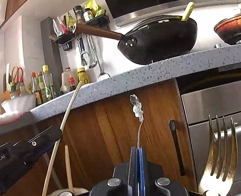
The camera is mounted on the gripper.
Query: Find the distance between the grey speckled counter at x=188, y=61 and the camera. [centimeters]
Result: ~30 centimeters
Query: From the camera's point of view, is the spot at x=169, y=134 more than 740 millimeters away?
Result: No
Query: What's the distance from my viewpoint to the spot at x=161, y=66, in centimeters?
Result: ~31 centimeters
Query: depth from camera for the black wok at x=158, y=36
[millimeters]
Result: ~489 millimeters
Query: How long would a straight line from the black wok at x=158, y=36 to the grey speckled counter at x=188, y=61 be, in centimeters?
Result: ~24 centimeters
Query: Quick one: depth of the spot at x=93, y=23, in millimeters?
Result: ~893 millimeters
